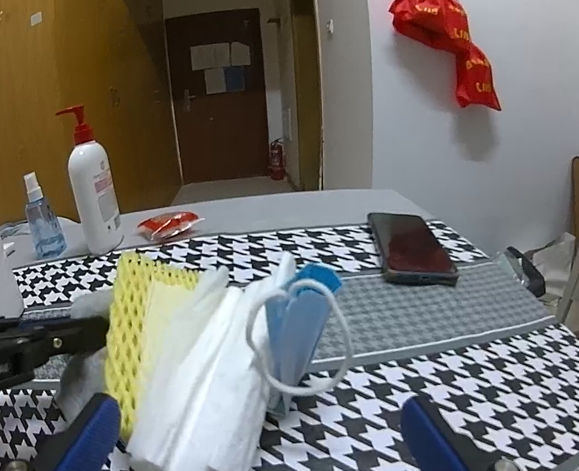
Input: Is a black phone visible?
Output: Yes.
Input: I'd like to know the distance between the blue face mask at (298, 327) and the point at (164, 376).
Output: 2.6 in.
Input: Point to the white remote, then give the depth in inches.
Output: Can't see any white remote.
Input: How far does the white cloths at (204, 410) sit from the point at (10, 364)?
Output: 3.5 in.
